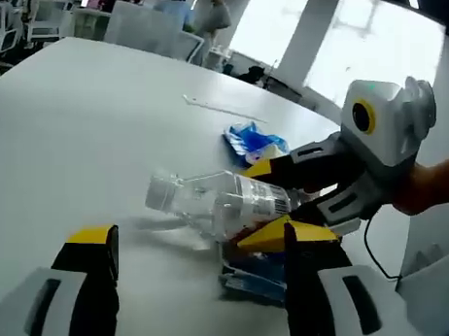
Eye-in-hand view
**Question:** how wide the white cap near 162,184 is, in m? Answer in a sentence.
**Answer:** Edge to edge, the white cap near 162,184 spans 0.019 m.

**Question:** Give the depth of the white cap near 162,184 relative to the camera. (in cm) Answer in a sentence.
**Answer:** The camera is separated from the white cap near 162,184 by 14.8 cm.

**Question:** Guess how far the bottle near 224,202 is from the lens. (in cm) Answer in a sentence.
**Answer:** From the viewpoint of this photo, the bottle near 224,202 is 14.6 cm away.

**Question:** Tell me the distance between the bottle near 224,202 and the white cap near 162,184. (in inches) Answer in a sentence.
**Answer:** Measured point to point, the bottle near 224,202 and the white cap near 162,184 are 1.8 in apart.

